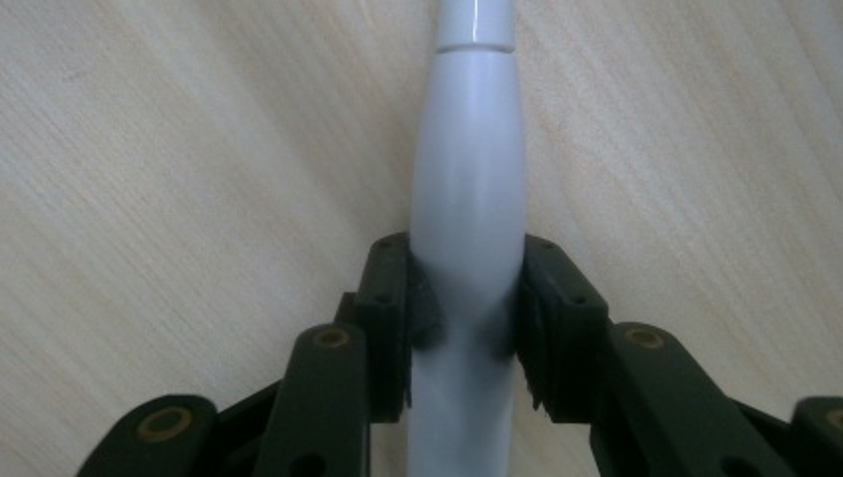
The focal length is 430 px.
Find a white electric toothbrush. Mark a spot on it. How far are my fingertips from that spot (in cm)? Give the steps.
Where the fingertips would meet: at (455, 263), depth ≈ 11.2 cm
White electric toothbrush: at (468, 199), depth ≈ 8.0 cm
Ahead = object depth - fingertip depth = 8.0 - 11.2 = -3.2 cm
Right of the fingertips ≈ 0.0 cm
Down from the fingertips ≈ -1.4 cm
Distance = sqrt(ahead^2 + right^2 + down^2) = sqrt((-3.2)^2 + 0.0^2 + (-1.4)^2) = 3.5 cm
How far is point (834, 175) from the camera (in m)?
0.109
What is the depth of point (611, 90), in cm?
10.4
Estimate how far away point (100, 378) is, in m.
0.127
